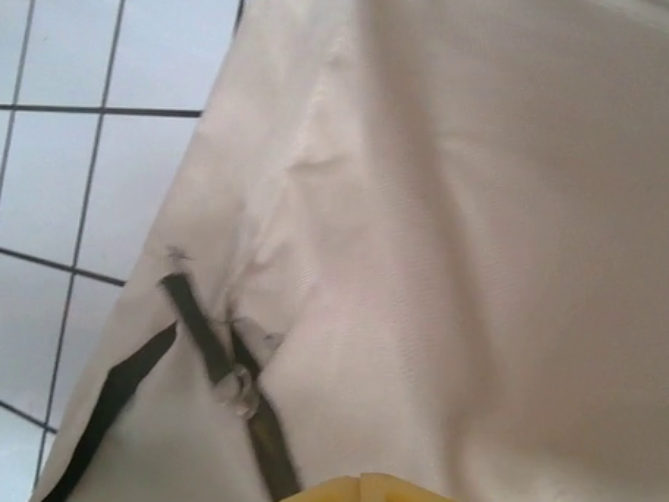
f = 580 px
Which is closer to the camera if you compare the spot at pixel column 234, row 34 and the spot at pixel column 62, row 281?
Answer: The spot at pixel column 234, row 34 is closer to the camera.
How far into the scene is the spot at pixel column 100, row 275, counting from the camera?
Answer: Roughly 34.9 centimeters from the viewpoint.
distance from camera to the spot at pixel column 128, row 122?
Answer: Looks like 35.2 centimeters.
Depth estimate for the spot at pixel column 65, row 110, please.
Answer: Roughly 38.7 centimeters.
